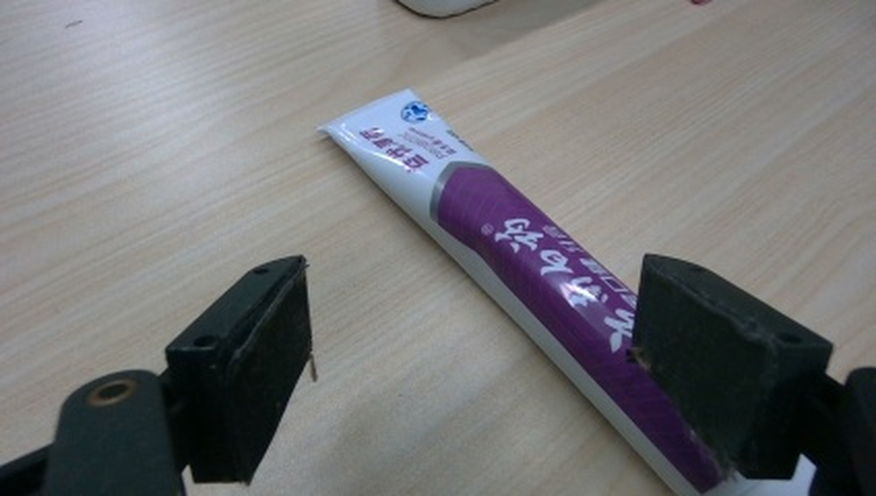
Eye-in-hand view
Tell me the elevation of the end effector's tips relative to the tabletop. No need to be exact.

0.03 m

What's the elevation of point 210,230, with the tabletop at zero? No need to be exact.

0.00 m

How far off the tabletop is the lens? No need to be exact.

0.13 m

